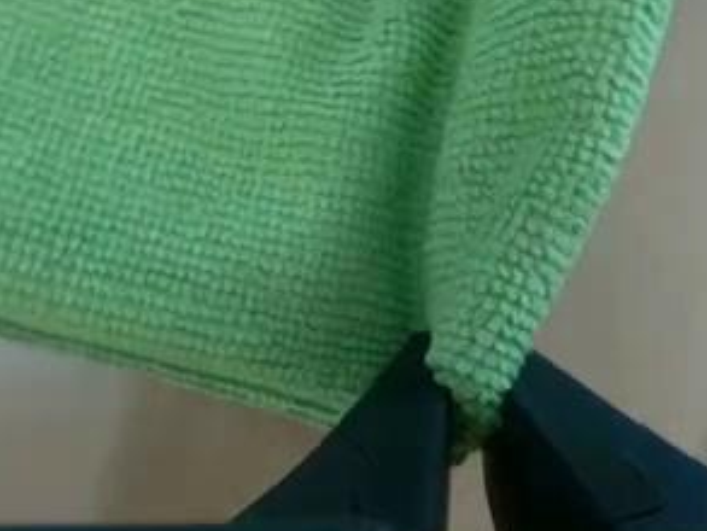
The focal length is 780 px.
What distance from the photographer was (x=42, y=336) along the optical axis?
0.12m

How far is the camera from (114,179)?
0.390ft

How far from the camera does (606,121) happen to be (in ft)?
0.33

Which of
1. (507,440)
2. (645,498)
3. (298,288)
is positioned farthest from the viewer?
(298,288)

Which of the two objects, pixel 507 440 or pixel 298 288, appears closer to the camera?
pixel 507 440

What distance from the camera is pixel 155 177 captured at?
11.9cm

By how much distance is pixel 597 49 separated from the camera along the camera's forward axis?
0.327ft

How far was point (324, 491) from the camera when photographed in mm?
64

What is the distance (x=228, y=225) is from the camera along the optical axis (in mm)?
118

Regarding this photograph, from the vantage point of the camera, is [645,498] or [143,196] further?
[143,196]

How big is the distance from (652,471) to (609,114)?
0.05 metres

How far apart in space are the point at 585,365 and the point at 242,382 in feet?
0.18

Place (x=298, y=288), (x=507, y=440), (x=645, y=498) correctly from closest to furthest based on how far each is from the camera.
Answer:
(x=645, y=498)
(x=507, y=440)
(x=298, y=288)

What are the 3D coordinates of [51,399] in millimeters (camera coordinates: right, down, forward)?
(-45, 20, 119)

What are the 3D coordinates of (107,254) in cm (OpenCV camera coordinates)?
(-3.6, -0.2, 11.6)

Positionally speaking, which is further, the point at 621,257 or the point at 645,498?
the point at 621,257

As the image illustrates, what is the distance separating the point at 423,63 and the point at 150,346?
0.06m

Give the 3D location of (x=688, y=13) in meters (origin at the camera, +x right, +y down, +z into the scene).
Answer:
(0.059, -0.044, 0.132)

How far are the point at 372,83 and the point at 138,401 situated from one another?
0.06 meters

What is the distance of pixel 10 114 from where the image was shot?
0.394 ft

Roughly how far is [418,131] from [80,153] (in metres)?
0.05

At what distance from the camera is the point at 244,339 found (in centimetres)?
11.5

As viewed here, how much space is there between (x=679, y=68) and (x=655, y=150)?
15 mm
